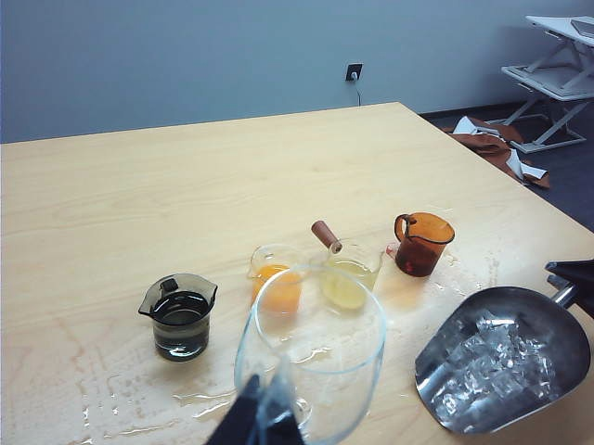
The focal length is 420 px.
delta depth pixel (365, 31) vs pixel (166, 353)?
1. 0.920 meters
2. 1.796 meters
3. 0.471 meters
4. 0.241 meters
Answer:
2.
